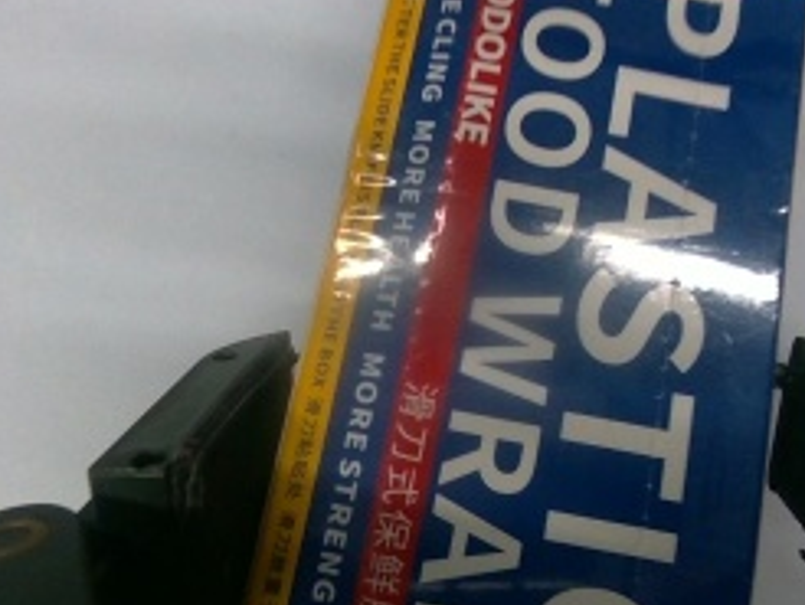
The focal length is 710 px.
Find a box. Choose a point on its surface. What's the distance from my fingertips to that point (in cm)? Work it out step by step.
Where the fingertips would meet: at (519, 390), depth ≈ 11.2 cm
Box: at (590, 364), depth ≈ 7.9 cm
Forward = object depth - fingertip depth = 7.9 - 11.2 = -3.3 cm
Right of the fingertips ≈ 0.5 cm
Down from the fingertips ≈ -0.5 cm
Straight-line distance = sqrt(forward^2 + right^2 + down^2) = sqrt((-3.3)^2 + 0.5^2 + (-0.5)^2) = 3.4 cm
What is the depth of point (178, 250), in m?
0.139
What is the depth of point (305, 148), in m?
0.143
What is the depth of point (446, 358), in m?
0.079
